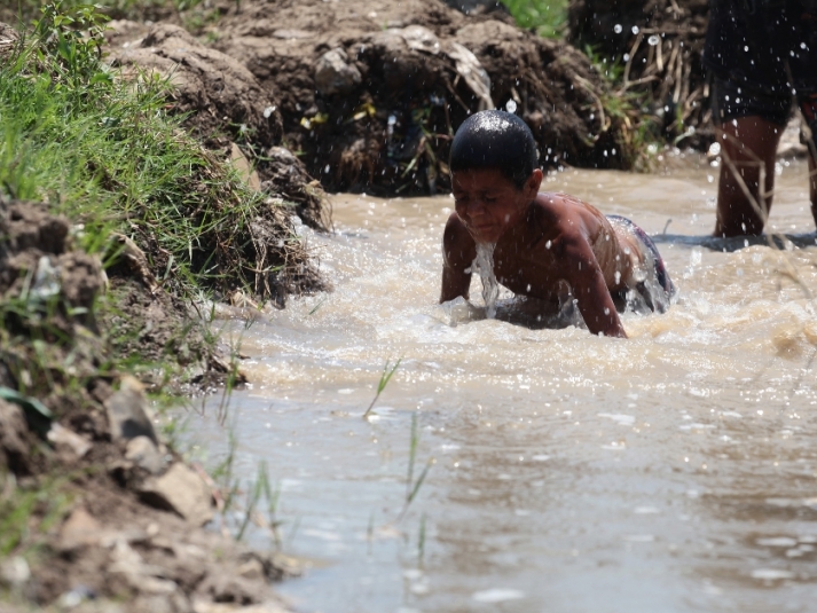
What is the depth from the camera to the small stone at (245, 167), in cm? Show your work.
Opposite edges: (230, 148), (261, 191)
Actual size across the view ≈ 21.9 cm
Size in the image = √((261 - 230)² + (191 - 148)²) = 53 px
Focal length ≈ 2460 px
Distance = focal length × actual size / size in the image = 2460 × 21.9 / 53 = 1016.5 cm
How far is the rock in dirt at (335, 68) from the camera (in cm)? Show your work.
Opposite edges: (314, 76), (361, 76)
Actual size across the view ≈ 27.2 cm
Size in the image = 361 - 314 = 47 px
Distance = focal length × actual size / size in the image = 2460 × 27.2 / 47 = 1423.7 cm
